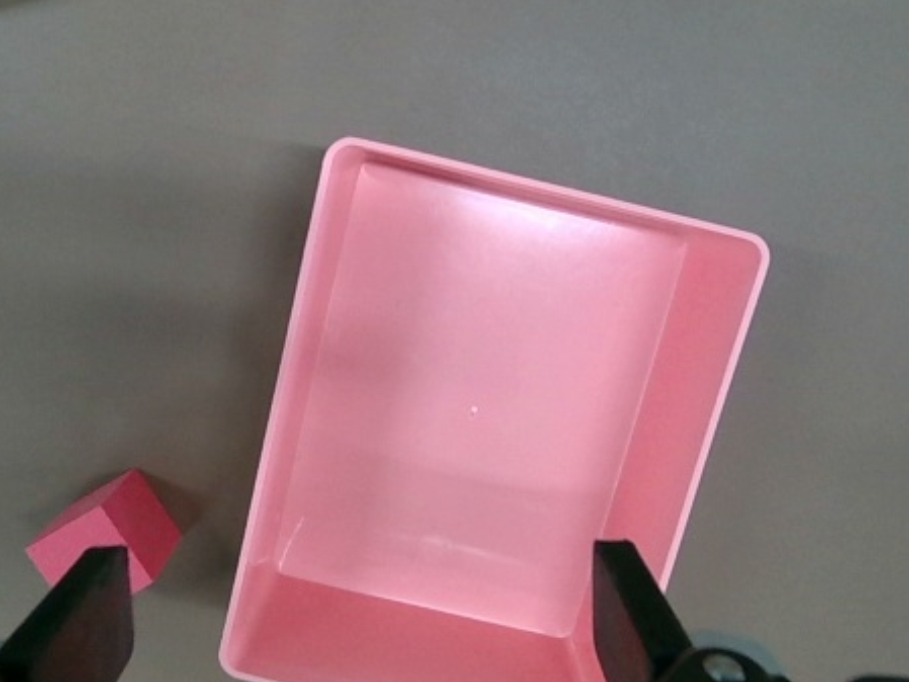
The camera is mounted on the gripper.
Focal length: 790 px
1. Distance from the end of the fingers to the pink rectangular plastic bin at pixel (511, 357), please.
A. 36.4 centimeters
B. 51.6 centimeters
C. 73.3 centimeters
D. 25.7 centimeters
A
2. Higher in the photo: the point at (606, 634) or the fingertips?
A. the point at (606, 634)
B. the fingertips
B
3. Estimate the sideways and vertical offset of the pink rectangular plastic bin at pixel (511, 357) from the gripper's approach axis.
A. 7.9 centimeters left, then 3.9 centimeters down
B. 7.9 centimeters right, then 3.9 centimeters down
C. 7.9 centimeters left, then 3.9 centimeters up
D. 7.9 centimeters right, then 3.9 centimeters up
B
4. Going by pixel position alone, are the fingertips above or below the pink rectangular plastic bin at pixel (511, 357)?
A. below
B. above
A
